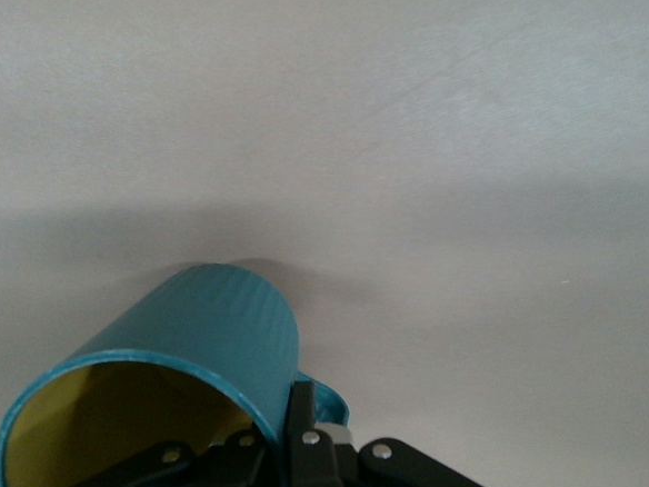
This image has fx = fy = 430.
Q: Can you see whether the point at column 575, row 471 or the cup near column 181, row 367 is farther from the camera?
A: The point at column 575, row 471
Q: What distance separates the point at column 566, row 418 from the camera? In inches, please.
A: 9.6in
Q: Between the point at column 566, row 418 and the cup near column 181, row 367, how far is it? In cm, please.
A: 22.7cm
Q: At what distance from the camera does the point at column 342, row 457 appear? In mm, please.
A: 115mm
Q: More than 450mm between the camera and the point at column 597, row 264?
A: No
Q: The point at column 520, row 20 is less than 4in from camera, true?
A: No
